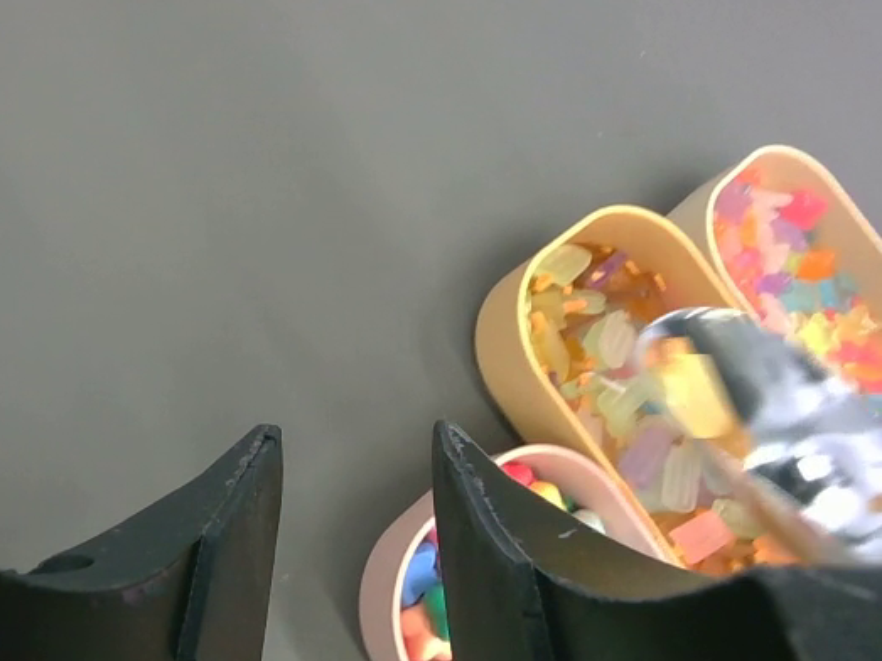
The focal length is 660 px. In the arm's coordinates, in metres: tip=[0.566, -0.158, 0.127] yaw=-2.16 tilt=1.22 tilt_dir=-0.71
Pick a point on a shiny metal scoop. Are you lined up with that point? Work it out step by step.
Shiny metal scoop: pixel (768, 397)
Where the gripper would land if lowered straight down: (274, 493)
Error right in the image ≈ 0.140 m
Error up in the image ≈ 0.025 m
Image right, in the arm's axes = (cos(yaw), sin(yaw)) = (cos(-2.16), sin(-2.16)) = (-0.556, -0.831)
Image up, in the arm's axes = (-sin(yaw), cos(yaw)) = (0.831, -0.556)
Move = error right * image right + error up * image up = 0.140 * (-0.556, -0.831) + 0.025 * (0.831, -0.556) = (-0.057, -0.130) m
Target = tip + move = (0.566, -0.158) + (-0.057, -0.130) = (0.509, -0.288) m
Distance to move = sqrt((-0.057)^2 + (-0.130)^2) = 0.142 m
Lined up (within 0.02 m)? 0.142 >= 0.02, so no
